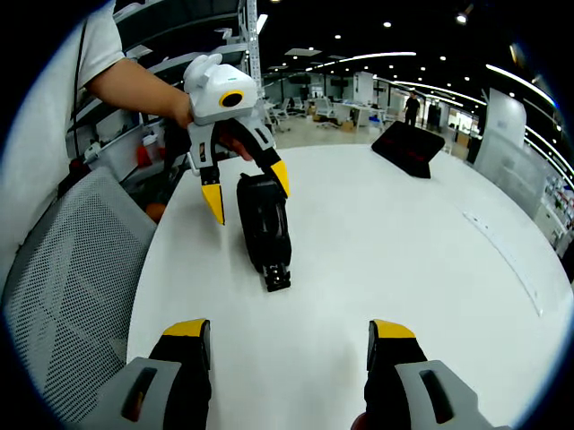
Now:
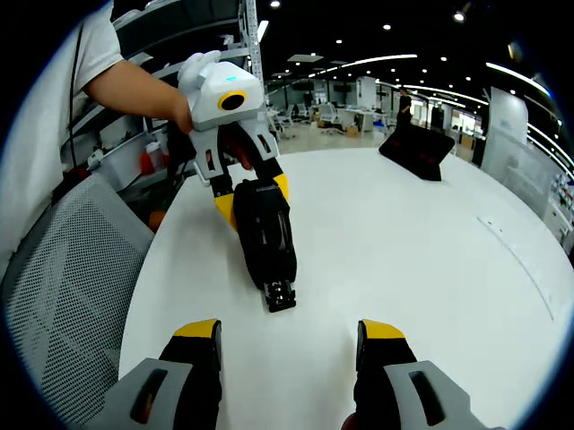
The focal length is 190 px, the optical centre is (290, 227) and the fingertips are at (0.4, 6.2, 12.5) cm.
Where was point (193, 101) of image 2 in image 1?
[196, 98]
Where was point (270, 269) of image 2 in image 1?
[268, 254]
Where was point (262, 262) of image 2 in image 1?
[261, 248]
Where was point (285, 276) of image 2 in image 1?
[282, 260]
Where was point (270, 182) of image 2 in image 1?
[270, 177]
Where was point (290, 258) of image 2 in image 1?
[285, 243]
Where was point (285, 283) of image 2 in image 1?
[281, 266]
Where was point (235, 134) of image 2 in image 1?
[232, 129]
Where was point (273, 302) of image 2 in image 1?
[271, 282]
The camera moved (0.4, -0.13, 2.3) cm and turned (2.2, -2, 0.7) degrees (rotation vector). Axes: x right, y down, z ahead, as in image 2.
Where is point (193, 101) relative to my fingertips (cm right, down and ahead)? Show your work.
Same point in image 1: (196, 98)
Lens distortion: too large to triangulate
Estimated depth ~ 14.1 cm
Right of the camera ~ -9.7 cm
Down from the camera ~ -12.6 cm
Offset = (right, down, depth) - fingertips = (-9.7, -12.6, 14.1) - (0.4, 6.2, 12.5) = (-10.1, -18.8, 1.6) cm
Between the fingers? no
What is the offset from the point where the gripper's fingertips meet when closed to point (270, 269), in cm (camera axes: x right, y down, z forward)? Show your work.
Same point in image 1: (268, 254)
Lens distortion: small
With the camera's turn undone = (268, 254) rotated by (-2.2, 2, -0.7) degrees = (275, 262)
Shift in y = 262 - 269 = -7 px, too small to triangulate
Estimated depth ~ 15.9 cm
Right of the camera = (x - centre x) * depth / focal length = (270 - 290) * 15.9 / 190 = -1.7 cm
Down from the camera = (y - centre y) * depth / focal length = (269 - 227) * 15.9 / 190 = 3.5 cm
Offset = (right, down, depth) - fingertips = (-1.7, 3.5, 15.9) - (0.4, 6.2, 12.5) = (-2.1, -2.7, 3.4) cm
Between the fingers? no
